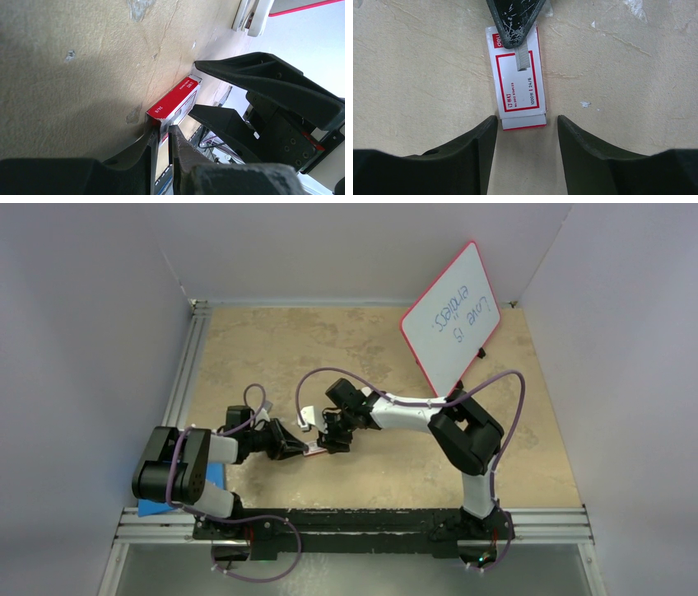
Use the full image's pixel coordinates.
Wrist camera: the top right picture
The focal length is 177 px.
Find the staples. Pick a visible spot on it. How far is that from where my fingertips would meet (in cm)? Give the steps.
Where the fingertips would meet: at (526, 118), depth ≈ 15.0 cm
Staples: at (520, 81), depth ≈ 13.5 cm
Ahead = object depth − fingertip depth = 13.5 − 15.0 = -1.5 cm
Right of the fingertips ≈ -0.5 cm
Down from the fingertips ≈ -3.0 cm
Straight-line distance = √(ahead² + right² + down²) = √((-1.5)² + (-0.5)² + (-3.0)²) = 3.4 cm
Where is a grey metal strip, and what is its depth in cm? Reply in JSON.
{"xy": [521, 61], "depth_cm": 13.0}
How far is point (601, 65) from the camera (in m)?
0.143
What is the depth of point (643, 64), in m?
0.143
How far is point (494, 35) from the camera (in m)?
0.127
